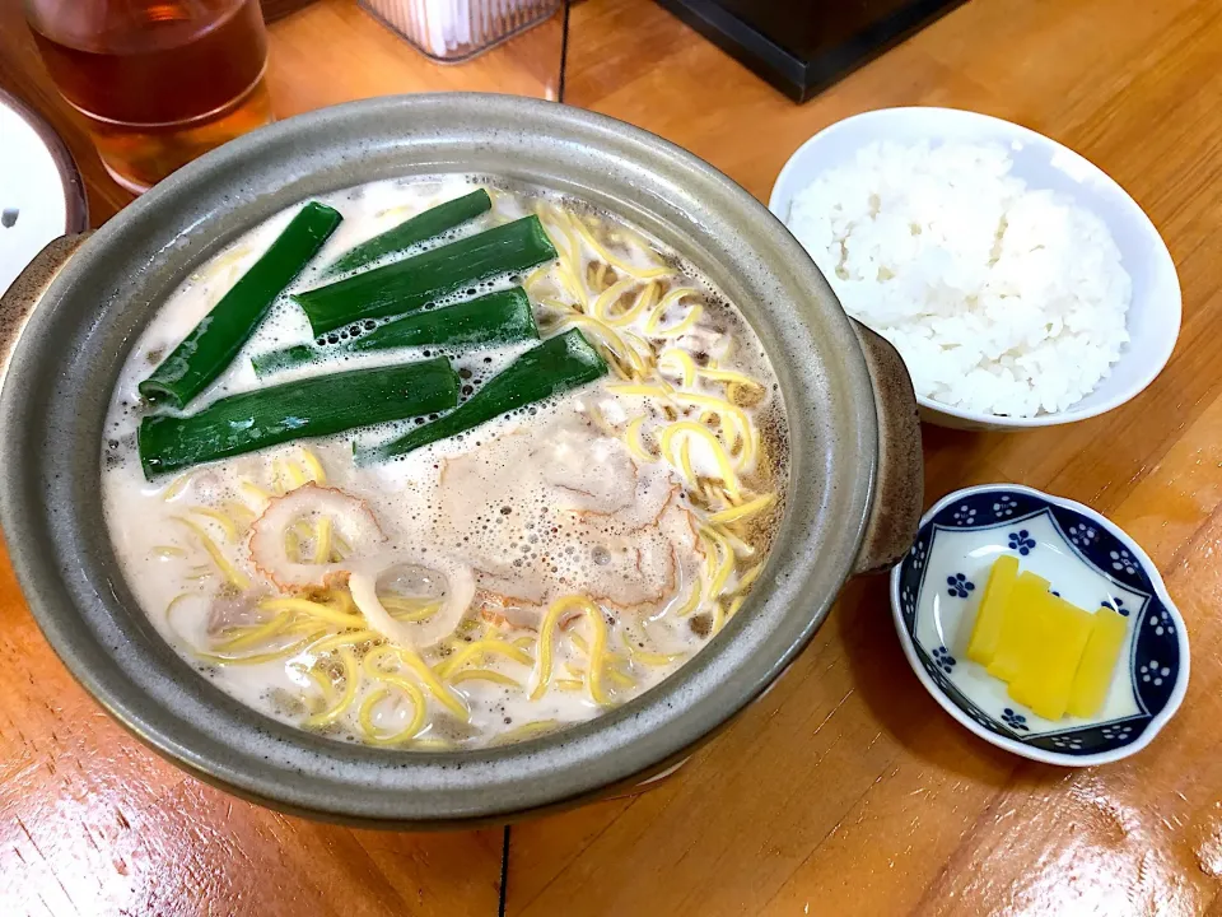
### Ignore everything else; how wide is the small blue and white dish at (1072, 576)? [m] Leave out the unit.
0.086

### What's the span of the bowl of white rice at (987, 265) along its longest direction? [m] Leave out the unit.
0.132

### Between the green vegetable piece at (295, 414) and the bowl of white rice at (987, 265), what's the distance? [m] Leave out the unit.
0.228

